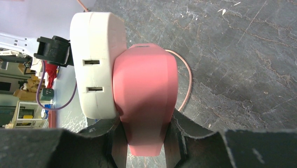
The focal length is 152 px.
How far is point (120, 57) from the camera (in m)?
0.074
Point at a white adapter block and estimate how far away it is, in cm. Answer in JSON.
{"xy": [94, 66], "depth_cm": 6.8}
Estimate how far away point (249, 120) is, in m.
0.169
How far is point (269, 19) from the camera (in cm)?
17.0
